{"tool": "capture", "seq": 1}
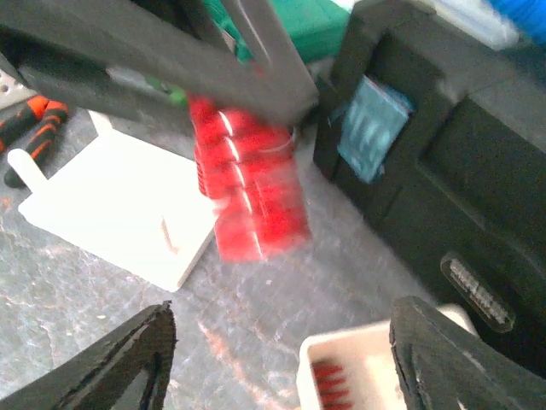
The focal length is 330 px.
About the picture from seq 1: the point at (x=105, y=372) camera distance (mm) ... 61
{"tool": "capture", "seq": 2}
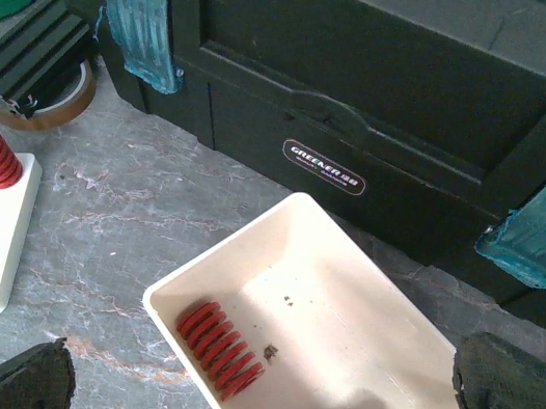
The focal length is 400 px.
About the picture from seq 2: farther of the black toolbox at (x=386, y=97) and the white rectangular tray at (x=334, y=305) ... white rectangular tray
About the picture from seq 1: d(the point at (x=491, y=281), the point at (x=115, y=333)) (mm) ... 235
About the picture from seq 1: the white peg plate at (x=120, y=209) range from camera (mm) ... 297
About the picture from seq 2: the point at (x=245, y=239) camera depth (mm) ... 224
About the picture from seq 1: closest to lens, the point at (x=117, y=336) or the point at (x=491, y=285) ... point at (x=117, y=336)
